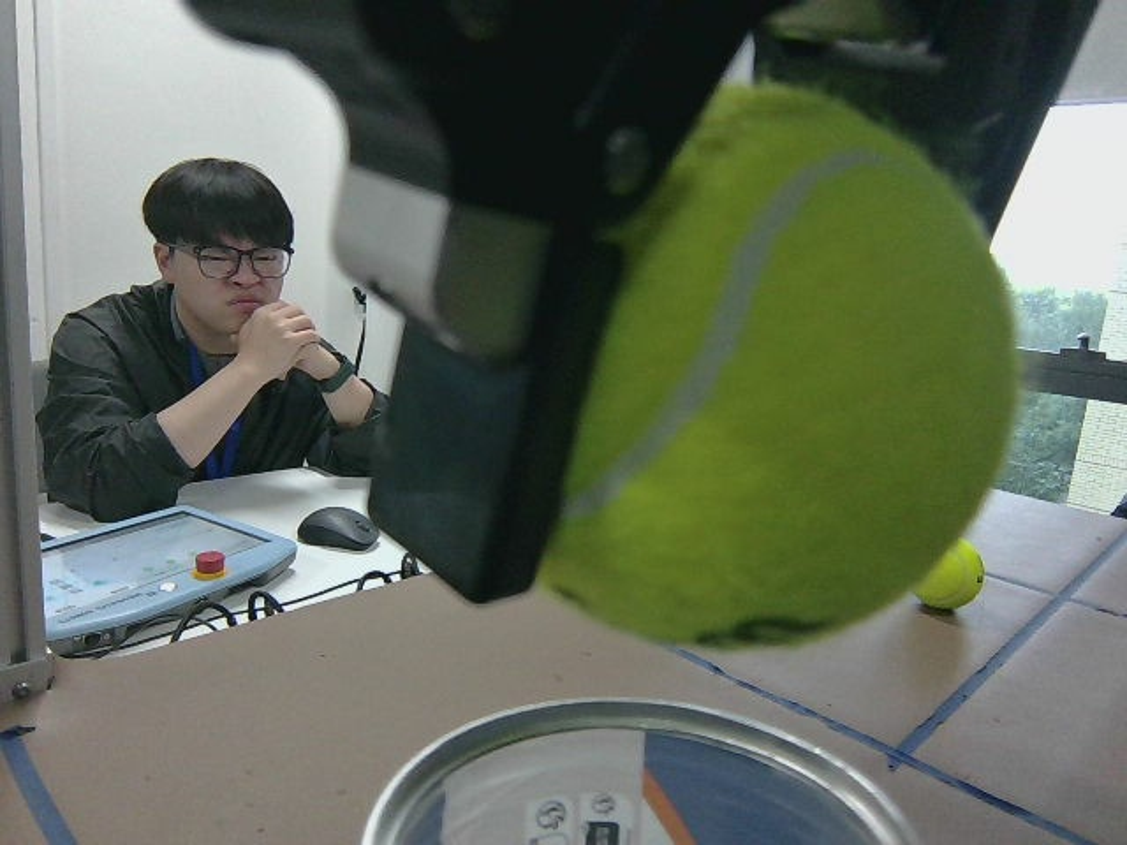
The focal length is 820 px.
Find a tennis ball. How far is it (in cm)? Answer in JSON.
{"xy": [793, 432], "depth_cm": 8.3}
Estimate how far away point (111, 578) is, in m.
0.841
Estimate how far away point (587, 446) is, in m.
0.088
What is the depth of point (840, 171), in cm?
8.5
